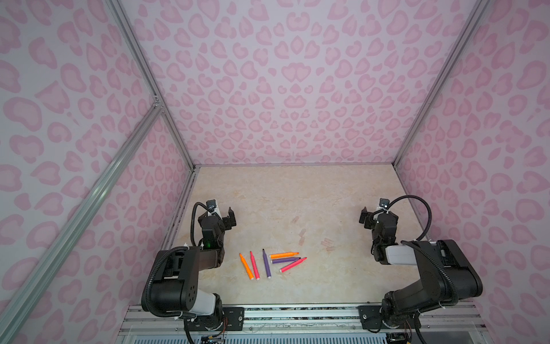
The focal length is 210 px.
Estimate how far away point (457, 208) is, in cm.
84.9
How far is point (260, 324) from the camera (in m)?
0.74
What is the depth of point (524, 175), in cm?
62.2
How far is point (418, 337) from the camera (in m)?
0.59
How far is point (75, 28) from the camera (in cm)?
59.3
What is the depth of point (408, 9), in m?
0.73
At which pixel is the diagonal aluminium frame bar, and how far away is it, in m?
(76, 225), 0.548 m
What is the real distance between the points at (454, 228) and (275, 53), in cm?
99.5
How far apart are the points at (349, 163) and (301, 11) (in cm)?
77.6
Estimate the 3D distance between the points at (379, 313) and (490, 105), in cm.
79.6
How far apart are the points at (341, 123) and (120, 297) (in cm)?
114.5
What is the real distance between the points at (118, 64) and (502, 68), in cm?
125.7
